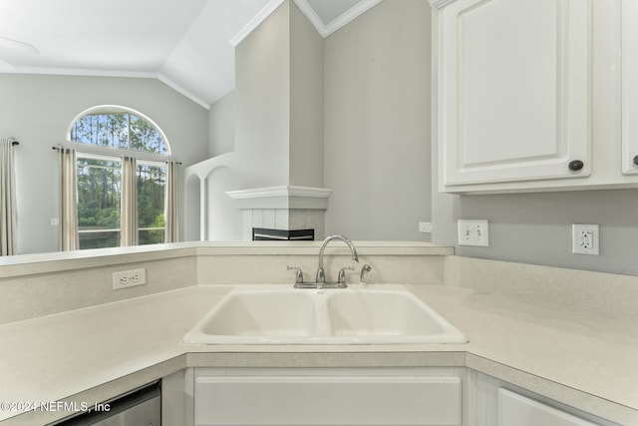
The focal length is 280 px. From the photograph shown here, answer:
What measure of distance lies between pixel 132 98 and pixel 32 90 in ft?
4.30

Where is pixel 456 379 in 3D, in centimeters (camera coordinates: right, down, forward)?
(35, 43, 72)

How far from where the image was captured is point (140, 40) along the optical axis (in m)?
3.91

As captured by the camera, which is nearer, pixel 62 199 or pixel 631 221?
pixel 631 221

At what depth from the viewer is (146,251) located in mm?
1167

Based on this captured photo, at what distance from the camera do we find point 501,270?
117cm

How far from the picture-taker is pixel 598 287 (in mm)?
964

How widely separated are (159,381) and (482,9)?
1.54 metres

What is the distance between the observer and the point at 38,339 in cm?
77

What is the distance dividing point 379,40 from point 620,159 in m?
2.50

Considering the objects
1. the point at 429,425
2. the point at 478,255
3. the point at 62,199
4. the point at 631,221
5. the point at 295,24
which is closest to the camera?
the point at 429,425

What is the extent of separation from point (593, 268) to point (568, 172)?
430 millimetres

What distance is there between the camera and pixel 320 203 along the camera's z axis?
3230mm

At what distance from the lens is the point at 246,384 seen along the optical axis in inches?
28.0

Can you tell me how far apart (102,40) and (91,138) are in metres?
1.81

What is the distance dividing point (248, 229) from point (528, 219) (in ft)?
9.88

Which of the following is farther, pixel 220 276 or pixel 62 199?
pixel 62 199

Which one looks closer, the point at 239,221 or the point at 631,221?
the point at 631,221

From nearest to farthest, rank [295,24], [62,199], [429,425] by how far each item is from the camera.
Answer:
[429,425] < [295,24] < [62,199]

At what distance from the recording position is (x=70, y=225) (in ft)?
14.5

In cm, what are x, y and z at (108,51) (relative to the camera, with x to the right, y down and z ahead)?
(-310, -238, 407)

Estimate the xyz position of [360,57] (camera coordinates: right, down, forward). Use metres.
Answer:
(0.43, -1.63, 2.91)

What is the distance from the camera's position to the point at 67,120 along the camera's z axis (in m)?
4.52
